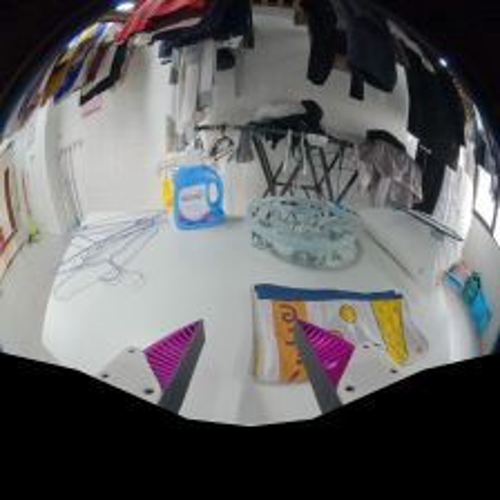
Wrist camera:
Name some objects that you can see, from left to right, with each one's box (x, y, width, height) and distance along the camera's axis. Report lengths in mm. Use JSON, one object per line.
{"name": "blue detergent bottle", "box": [174, 150, 51, 80], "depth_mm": 539}
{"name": "black drying rack", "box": [194, 123, 163, 80], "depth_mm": 1487}
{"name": "gray garment", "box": [237, 127, 17, 36], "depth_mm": 1183}
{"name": "black garment", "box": [250, 100, 76, 50], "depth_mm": 1033}
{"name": "folded patterned cloth", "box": [252, 286, 177, 98], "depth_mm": 302}
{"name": "gray garment", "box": [355, 141, 67, 67], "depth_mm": 860}
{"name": "black garment", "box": [366, 129, 40, 23], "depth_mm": 988}

